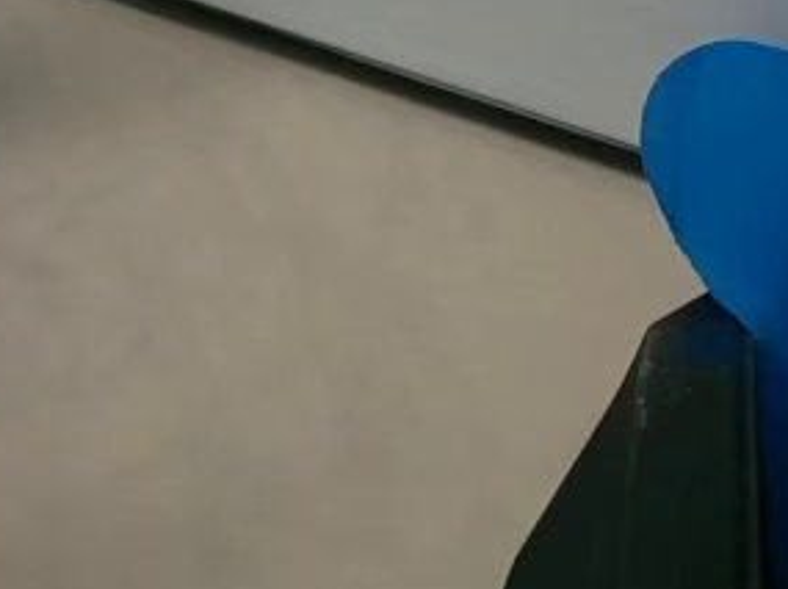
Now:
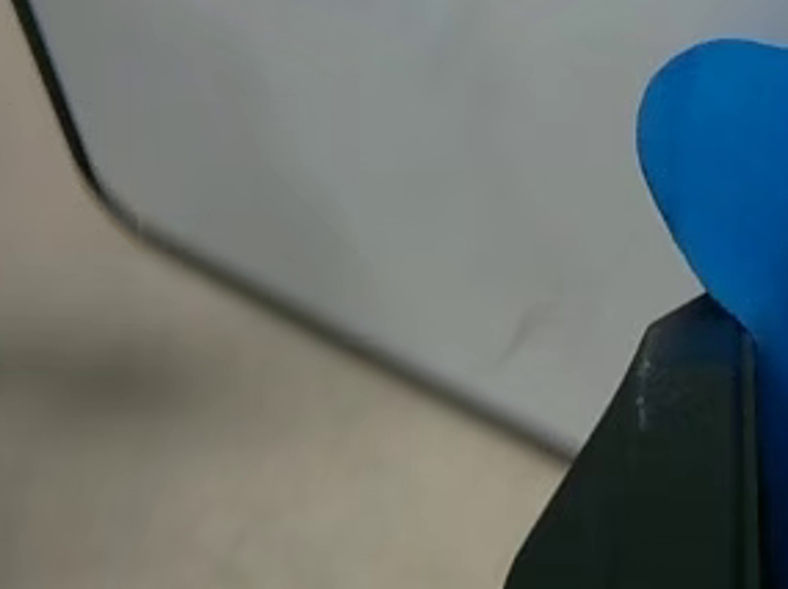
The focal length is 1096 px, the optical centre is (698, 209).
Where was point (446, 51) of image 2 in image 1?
out of view
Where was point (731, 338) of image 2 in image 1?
on the gripper
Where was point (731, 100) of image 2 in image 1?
moved
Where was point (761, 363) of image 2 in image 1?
on the gripper
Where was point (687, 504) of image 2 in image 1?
on the gripper
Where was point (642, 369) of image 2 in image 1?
on the gripper
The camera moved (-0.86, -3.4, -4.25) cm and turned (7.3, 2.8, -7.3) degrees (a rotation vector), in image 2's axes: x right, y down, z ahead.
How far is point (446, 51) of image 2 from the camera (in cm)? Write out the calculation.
Same point in image 1: out of view, so can't triangulate
Depth by eye ≈ 13.7 cm
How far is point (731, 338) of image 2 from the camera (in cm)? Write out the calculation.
Same point in image 1: it moves with the camera, so can't triangulate
Depth by eye ≈ 8.3 cm
